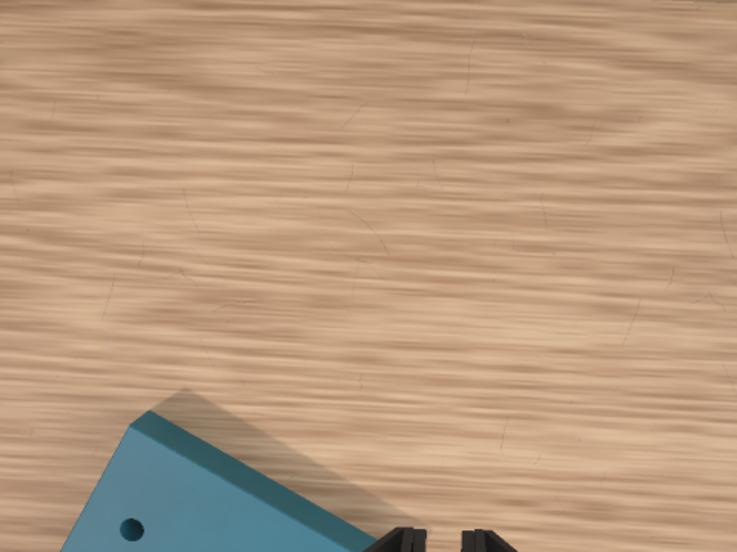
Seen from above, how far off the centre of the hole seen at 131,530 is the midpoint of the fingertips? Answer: 13 cm
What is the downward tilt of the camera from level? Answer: 80°
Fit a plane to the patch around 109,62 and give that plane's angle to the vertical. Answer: 90°
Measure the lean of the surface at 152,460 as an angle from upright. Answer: 90°
